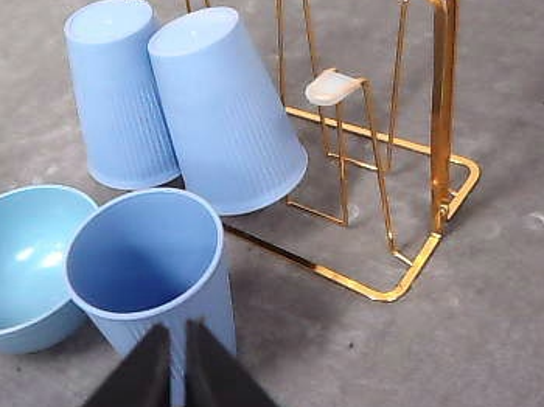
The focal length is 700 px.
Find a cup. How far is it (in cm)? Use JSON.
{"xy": [146, 264], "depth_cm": 38.0}
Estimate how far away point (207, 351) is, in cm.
10.7
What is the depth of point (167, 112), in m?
0.422
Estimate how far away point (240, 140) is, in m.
0.409
